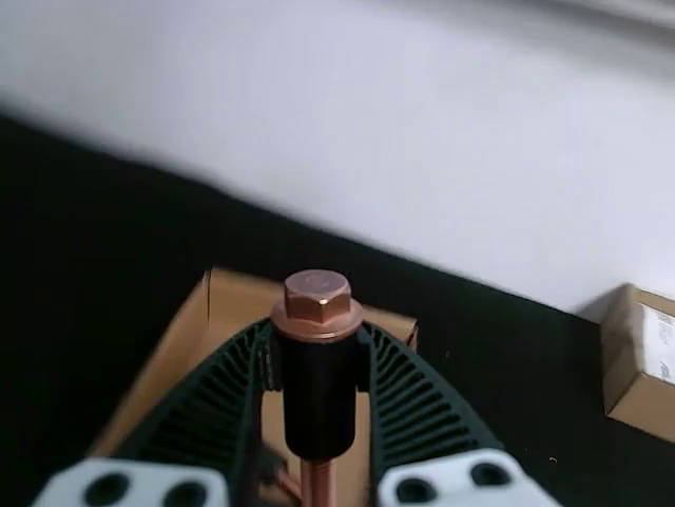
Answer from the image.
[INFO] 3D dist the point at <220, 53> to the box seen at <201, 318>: 0.248 m
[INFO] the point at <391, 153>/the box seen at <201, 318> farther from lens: The point at <391, 153>
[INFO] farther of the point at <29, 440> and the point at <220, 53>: The point at <220, 53>
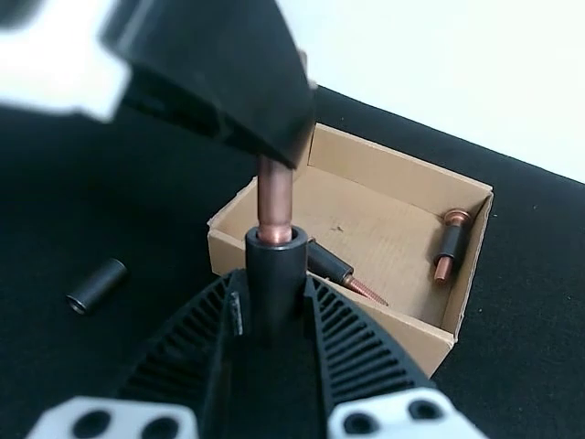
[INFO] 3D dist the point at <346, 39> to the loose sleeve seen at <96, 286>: 0.361 m
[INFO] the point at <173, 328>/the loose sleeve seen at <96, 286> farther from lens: The loose sleeve seen at <96, 286>
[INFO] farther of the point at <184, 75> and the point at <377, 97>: The point at <377, 97>
